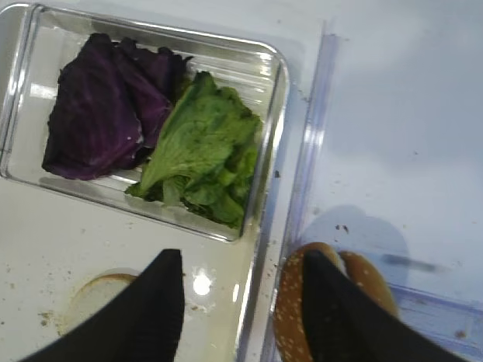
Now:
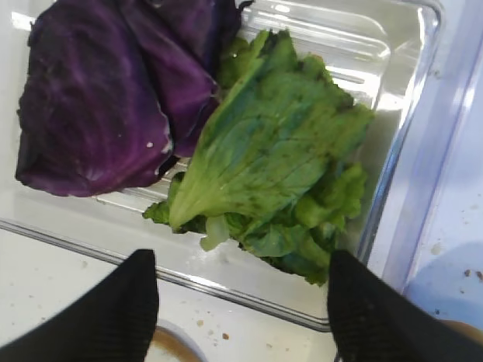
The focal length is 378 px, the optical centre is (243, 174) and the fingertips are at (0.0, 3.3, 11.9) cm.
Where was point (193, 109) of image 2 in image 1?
[155, 116]
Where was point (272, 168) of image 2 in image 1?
[202, 150]
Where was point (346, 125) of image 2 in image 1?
[246, 125]
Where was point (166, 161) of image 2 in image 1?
[139, 149]
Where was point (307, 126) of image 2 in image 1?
[224, 126]
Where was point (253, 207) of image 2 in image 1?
[190, 171]
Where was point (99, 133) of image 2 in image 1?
[99, 131]
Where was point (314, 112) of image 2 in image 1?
[227, 118]
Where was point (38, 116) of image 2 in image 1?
[61, 123]
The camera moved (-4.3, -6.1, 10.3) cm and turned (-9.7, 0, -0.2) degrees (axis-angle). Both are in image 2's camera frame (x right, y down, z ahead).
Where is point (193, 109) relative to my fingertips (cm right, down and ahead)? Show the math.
In image 1: (155, 116)
Lens distortion: small
With the camera's turn undone = (155, 116) rotated by (9.7, 0, 0.2) degrees = (152, 48)
Disparity in y = 48 - 109 = -61 px
Pixels from centre = 48 - 174 = -126 px
Depth = (focal length · move down - pixels from centre · move ahead) / disparity = (378 · (-6.1) - (-126) · 10.3) / (-61) = (-2305.8 - (-1297.8)) / (-61) = -1008 / (-61) = 16.5 cm
Right of the camera = (x - centre x) · depth / focal length = (193 - 243) · 16.5 / 378 = -2.2 cm
Down from the camera = (y - centre y) · depth / focal length = (109 - 174) · 16.5 / 378 = -2.8 cm
Offset = (right, down, depth) - fingertips = (-2.2, -2.8, 16.5) - (0.0, 3.3, 11.9) = (-2.2, -6.1, 4.6) cm
Would the fingertips close on that exact spot? no
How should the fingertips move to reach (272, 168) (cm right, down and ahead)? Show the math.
In image 1: (202, 150)
Lens distortion: small
With the camera's turn undone = (202, 150) rotated by (9.7, 0, 0.2) degrees = (201, 84)
Disparity in y = 84 - 168 = -84 px
Pixels from centre = 84 - 174 = -90 px
Depth = (focal length · move down - pixels from centre · move ahead) / disparity = (378 · (-6.1) - (-90) · 10.3) / (-84) = (-2305.8 - (-927)) / (-84) = -1378.8 / (-84) = 16.4 cm
Right of the camera = (x - centre x) · depth / focal length = (272 - 243) · 16.4 / 378 = 1.3 cm
Down from the camera = (y - centre y) · depth / focal length = (168 - 174) · 16.4 / 378 = -0.3 cm
Offset = (right, down, depth) - fingertips = (1.3, -0.3, 16.4) - (0.0, 3.3, 11.9) = (1.3, -3.6, 4.5) cm
Would the fingertips close on that exact spot? no
